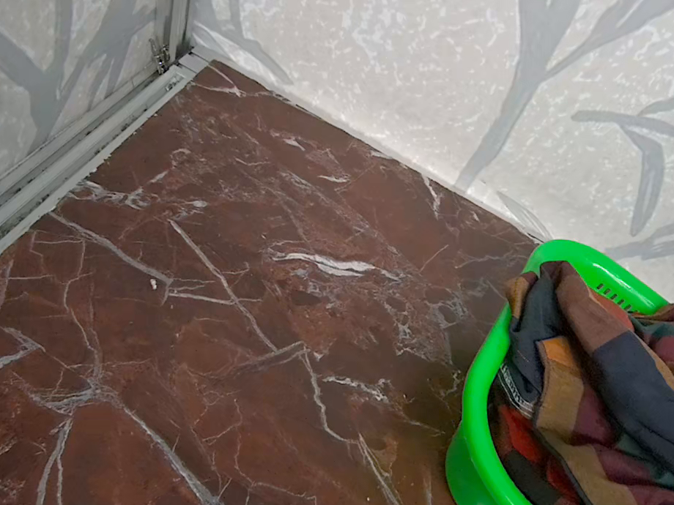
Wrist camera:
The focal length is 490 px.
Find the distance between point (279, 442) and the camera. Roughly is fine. Around 345 mm
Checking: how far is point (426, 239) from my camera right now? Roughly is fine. Around 526 mm
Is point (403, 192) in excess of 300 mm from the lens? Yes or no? Yes
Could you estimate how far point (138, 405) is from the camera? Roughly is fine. Around 328 mm
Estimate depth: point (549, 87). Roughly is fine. Around 528 mm
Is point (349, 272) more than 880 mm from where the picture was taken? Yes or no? No
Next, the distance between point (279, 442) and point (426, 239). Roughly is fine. Around 264 mm
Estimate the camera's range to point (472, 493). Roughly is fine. Around 332 mm
